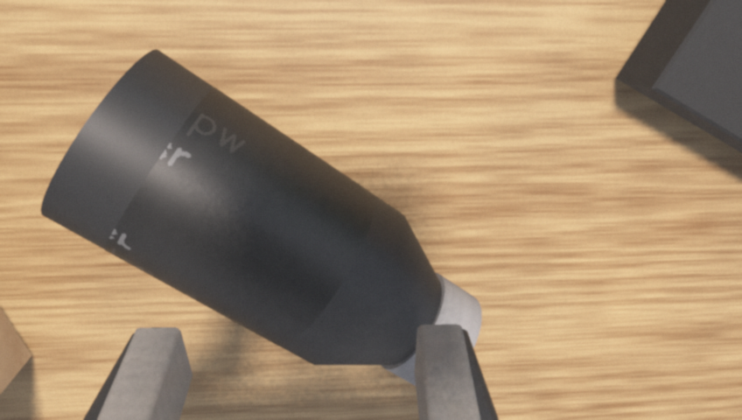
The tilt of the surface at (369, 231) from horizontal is 54 degrees.
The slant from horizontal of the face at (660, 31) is 90 degrees.
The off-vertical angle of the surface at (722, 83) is 90 degrees.
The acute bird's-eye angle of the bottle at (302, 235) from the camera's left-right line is 36 degrees.
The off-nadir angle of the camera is 21 degrees.
